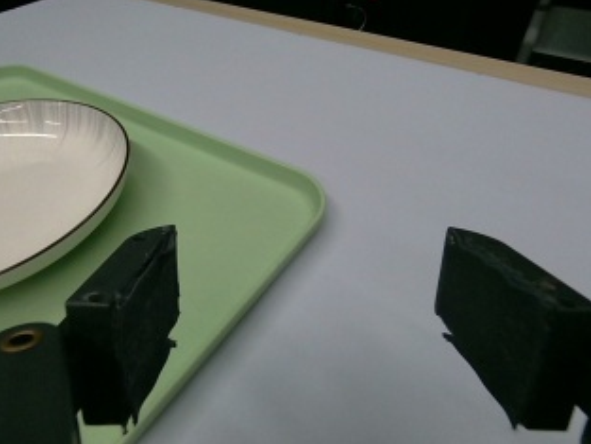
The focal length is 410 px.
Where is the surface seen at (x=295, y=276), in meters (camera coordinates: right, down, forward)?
(0.000, 0.029, 0.219)

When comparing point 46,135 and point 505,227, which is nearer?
point 505,227

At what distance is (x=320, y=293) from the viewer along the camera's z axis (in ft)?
0.70

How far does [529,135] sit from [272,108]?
0.637ft

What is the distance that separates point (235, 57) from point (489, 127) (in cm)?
24.3

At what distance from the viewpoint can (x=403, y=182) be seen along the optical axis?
27.0cm

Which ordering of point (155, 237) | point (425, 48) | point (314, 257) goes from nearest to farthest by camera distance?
point (155, 237), point (314, 257), point (425, 48)

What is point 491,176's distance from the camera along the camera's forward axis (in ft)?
0.90

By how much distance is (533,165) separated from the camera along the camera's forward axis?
0.28 meters

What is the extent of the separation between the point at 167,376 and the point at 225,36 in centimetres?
38.0

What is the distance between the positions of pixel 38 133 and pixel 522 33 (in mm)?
1637

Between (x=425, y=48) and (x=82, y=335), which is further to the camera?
(x=425, y=48)

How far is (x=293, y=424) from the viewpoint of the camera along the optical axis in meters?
0.17

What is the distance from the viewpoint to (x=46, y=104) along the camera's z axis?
28.7 centimetres

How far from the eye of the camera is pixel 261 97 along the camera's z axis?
0.35 meters

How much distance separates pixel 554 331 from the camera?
0.225 ft

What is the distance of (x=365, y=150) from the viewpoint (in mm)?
296

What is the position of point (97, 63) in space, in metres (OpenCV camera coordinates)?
(-0.205, -0.164, 0.408)

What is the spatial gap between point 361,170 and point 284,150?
58 mm

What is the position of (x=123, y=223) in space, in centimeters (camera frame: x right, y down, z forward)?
(-10.5, 0.1, 24.4)

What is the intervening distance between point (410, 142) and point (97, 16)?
44.1cm

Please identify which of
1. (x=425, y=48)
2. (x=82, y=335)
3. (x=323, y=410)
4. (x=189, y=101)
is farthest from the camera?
(x=425, y=48)

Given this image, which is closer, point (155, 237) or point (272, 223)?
point (155, 237)
